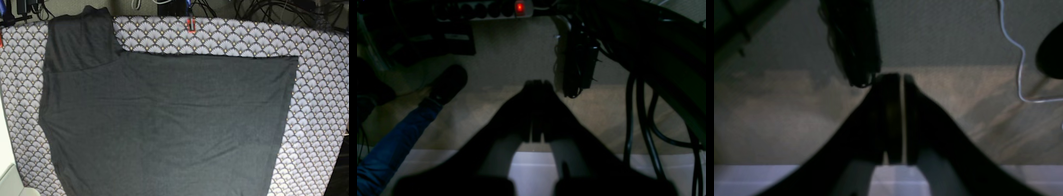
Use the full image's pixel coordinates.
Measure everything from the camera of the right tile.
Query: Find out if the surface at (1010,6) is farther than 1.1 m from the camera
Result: no
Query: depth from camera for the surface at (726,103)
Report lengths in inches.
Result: roughly 28.0 in
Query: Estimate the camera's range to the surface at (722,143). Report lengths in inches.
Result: roughly 33.3 in
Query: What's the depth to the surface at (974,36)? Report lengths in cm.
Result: roughly 52.6 cm
